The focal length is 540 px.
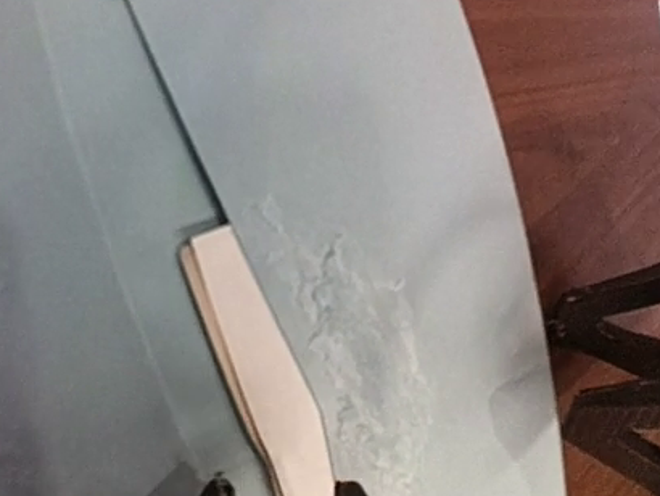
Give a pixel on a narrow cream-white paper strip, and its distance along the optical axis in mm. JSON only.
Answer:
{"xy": [256, 385], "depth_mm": 109}

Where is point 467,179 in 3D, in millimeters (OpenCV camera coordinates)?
(37, -18, 143)

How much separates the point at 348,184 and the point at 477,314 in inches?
2.16

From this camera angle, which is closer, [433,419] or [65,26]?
[65,26]

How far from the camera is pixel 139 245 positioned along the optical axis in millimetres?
96

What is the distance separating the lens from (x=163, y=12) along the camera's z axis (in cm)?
9.7

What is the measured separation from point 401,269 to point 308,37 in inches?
2.30

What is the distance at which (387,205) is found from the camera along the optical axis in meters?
0.128

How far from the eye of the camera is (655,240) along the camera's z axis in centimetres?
21.3

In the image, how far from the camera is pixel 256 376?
4.31 inches

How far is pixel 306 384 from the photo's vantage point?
11.6cm

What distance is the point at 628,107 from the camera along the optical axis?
19.9 centimetres

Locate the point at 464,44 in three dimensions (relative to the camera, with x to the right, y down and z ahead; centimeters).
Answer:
(3.9, -5.7, 14.3)

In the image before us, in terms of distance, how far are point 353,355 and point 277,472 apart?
0.032 m

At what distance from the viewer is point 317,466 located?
0.118 m

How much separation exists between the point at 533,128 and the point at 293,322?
0.331 feet

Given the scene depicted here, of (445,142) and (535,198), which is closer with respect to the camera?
(445,142)
